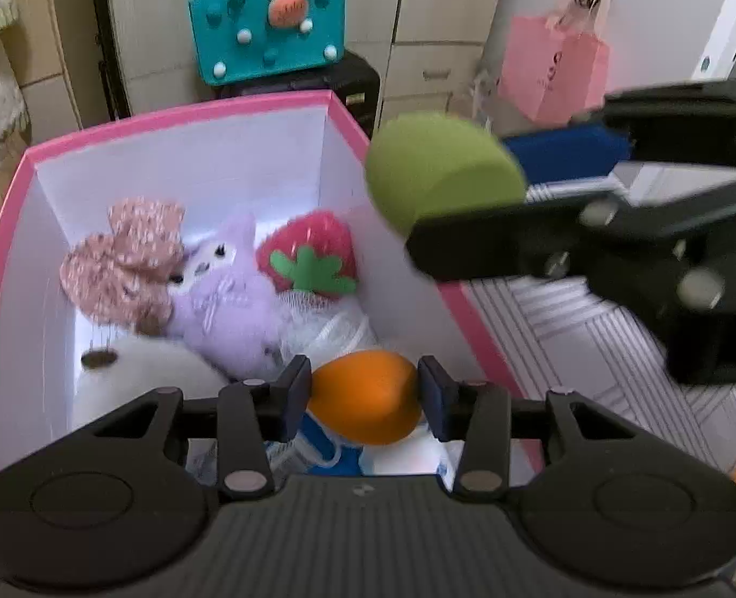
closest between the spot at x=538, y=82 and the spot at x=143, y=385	The spot at x=143, y=385.
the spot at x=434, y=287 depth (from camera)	16.8 cm.
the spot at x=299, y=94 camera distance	22.1 cm.
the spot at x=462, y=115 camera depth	114.7 cm.
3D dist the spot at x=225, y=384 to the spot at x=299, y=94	17.4 cm.
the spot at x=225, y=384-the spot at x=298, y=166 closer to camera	The spot at x=225, y=384.
